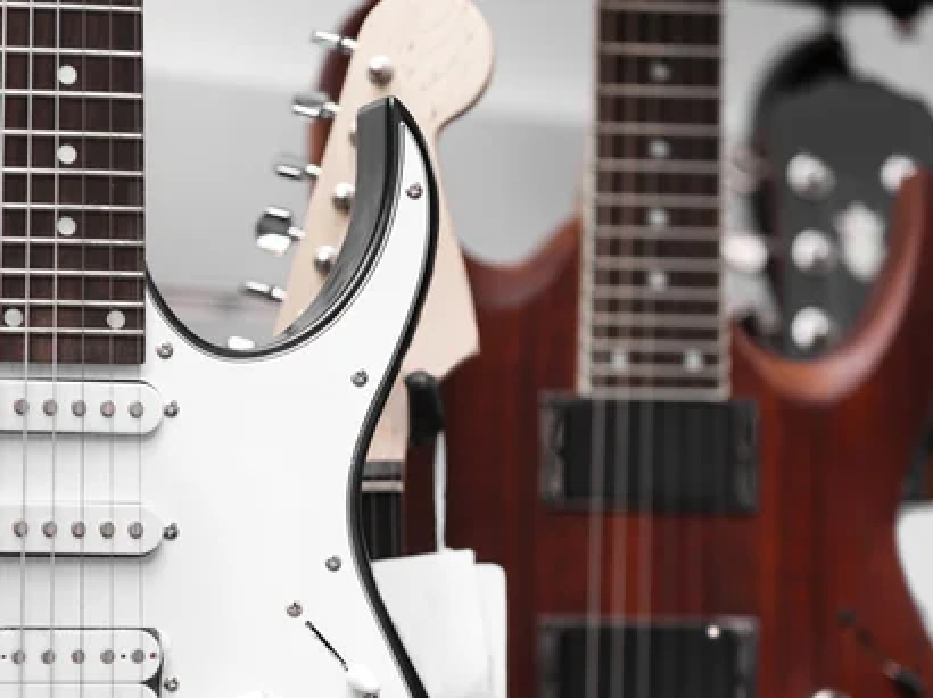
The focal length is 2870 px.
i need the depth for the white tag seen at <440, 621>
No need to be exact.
129 cm
